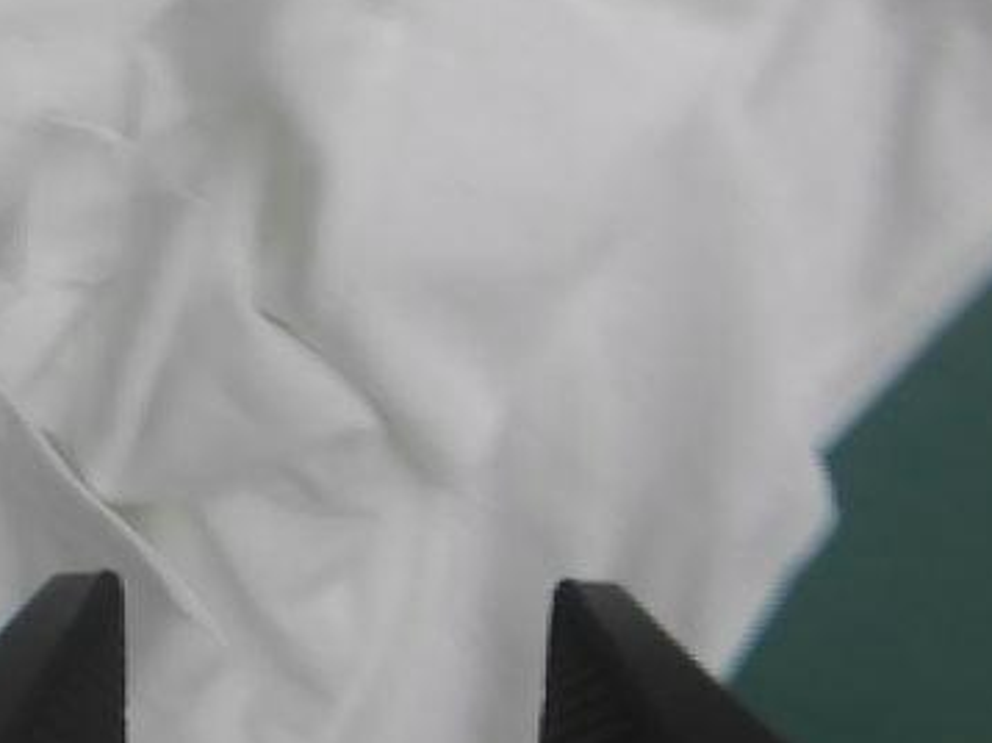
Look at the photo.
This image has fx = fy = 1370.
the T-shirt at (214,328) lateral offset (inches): left 0.8
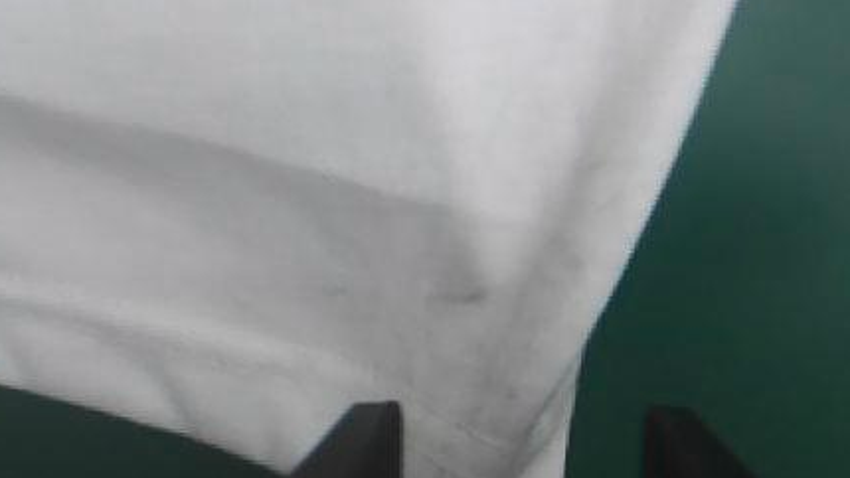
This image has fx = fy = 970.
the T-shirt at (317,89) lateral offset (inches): left 1.2
